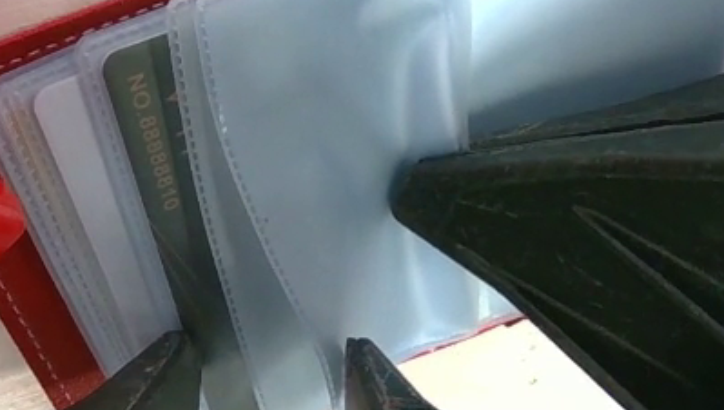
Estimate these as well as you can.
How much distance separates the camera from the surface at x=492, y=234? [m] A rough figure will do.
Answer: 0.15 m
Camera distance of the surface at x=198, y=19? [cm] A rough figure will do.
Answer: 12 cm
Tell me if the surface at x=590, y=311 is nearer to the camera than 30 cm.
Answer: yes
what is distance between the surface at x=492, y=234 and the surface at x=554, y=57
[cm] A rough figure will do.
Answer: 4 cm
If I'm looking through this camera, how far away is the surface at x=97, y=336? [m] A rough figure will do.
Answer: 0.14 m
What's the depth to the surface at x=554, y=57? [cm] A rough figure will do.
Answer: 16 cm
